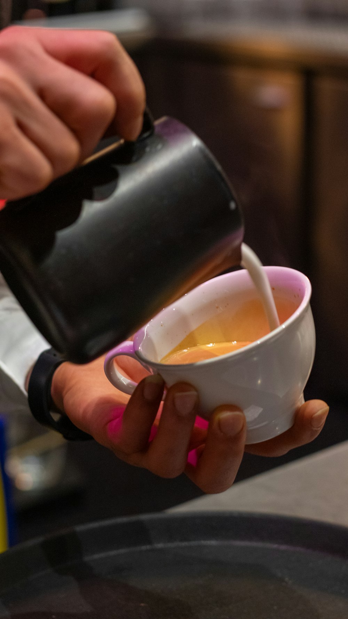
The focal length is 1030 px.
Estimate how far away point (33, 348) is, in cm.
71.2
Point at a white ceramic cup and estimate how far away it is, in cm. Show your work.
Location: (241, 369)
Edge pixels: (113, 348), (312, 358)
Size in the image = sqrt((312 - 113)^2 + (358 - 348)^2) = 199 px
True size: about 9.9 cm
Distance = focal length * true size / size in the image = 1030 * 9.9 / 199 = 51.2 cm
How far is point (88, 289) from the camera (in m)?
0.446
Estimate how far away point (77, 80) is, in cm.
43.0
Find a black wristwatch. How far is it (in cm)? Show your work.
Location: (45, 398)
Edge pixels: (37, 360), (68, 440)
Size in the image = sqrt((68 - 37)^2 + (440 - 360)^2) = 86 px
True size: about 5.4 cm
Distance = focal length * true size / size in the image = 1030 * 5.4 / 86 = 64.7 cm
